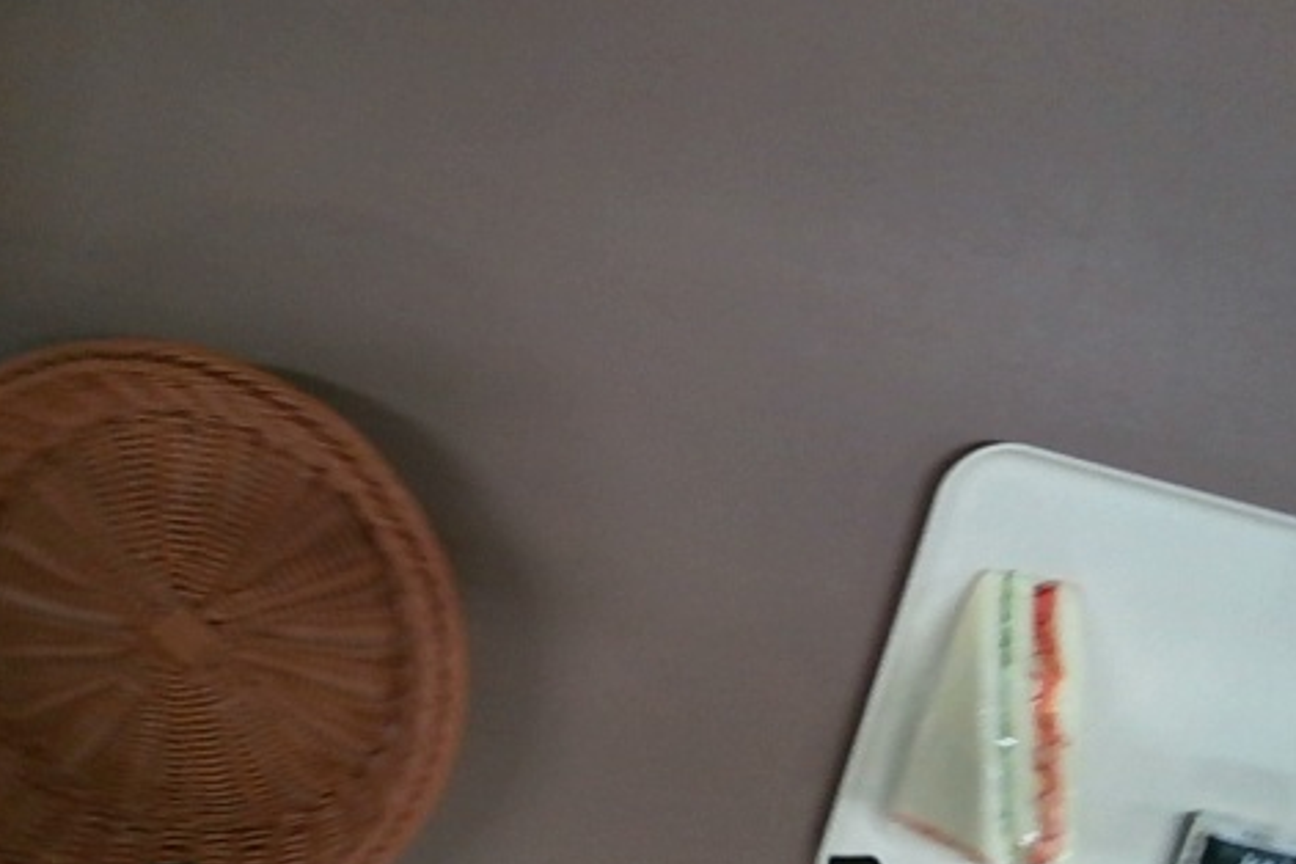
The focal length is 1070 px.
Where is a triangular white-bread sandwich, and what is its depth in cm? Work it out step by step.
Location: (986, 766)
Edge pixels: (925, 714), (1073, 724)
Span in the image = √((1073 − 925)² + (724 − 714)²) = 148 px
Real span ≈ 7.4 cm
Distance from the camera = focal length × real span / span in the image = 1070 × 7.4 / 148 = 53.5 cm
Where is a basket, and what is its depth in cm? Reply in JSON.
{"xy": [155, 620], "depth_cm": 53.4}
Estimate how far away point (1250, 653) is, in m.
0.530
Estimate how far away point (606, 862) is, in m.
0.568
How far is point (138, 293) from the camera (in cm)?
50.6
